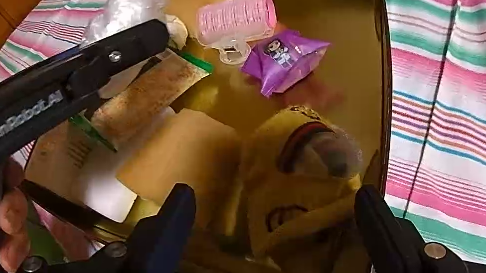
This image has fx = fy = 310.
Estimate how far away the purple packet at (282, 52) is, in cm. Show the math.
True span ≈ 3.6 cm
Opposite edges: (269, 38), (303, 77)
Span in the image = √((303 - 269)² + (77 - 38)²) = 52 px
Distance = focal length × true span / span in the image = 310 × 3.6 / 52 = 21.5 cm
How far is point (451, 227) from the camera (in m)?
0.144
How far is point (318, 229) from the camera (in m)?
0.128
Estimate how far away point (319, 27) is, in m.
0.256
